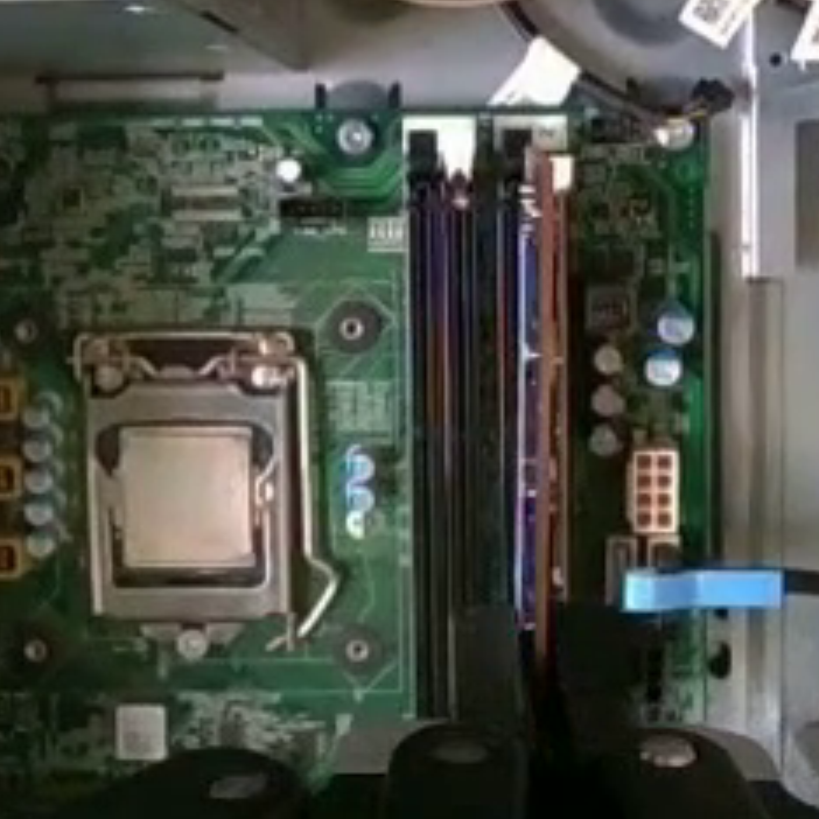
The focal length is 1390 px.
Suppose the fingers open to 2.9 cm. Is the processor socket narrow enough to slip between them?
no
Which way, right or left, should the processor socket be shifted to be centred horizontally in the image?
right
